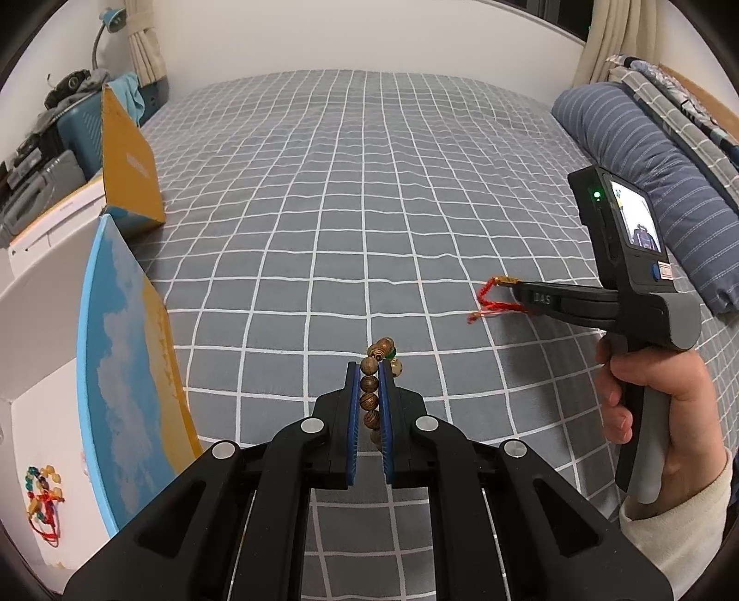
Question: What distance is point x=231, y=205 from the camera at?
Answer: 32.7cm.

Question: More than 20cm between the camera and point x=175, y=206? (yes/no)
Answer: Yes.

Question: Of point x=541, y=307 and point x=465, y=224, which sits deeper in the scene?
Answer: Point x=465, y=224.

